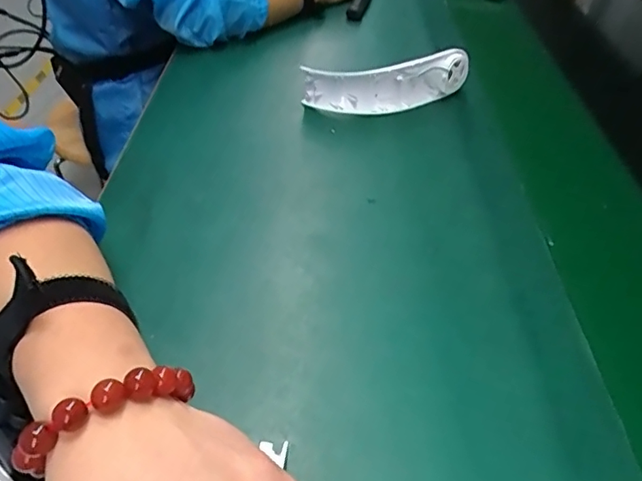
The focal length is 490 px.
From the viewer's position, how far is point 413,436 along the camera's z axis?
31.7cm

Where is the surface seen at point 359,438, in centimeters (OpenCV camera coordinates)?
(2.4, 12.5, 31.1)

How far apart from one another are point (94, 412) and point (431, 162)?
15.70 inches

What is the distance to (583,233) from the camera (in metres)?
0.487

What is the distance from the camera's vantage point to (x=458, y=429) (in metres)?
0.320

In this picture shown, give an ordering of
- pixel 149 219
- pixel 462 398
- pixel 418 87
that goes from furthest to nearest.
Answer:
pixel 418 87 > pixel 149 219 > pixel 462 398

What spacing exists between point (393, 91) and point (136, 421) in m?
0.444

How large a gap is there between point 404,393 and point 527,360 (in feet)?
0.286

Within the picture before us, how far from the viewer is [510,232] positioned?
1.398ft

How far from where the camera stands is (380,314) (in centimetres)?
37.8

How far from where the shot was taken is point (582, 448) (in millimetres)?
295

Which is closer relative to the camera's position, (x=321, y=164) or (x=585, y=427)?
(x=585, y=427)

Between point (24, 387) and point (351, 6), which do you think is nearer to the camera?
point (24, 387)

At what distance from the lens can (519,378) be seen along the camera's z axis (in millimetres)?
332

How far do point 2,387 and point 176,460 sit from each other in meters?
0.111

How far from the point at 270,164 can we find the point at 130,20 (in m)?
0.369

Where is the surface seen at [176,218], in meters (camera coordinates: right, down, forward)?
(-0.124, -0.019, 0.425)

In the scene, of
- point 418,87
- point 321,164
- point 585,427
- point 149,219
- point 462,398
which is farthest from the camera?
point 418,87

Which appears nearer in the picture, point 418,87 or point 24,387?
point 24,387

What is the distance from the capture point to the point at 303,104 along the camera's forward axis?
21.59 inches

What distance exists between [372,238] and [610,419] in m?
0.215

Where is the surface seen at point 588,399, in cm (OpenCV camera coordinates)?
(16.7, 10.0, 30.9)

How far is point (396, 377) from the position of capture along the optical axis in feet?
1.139
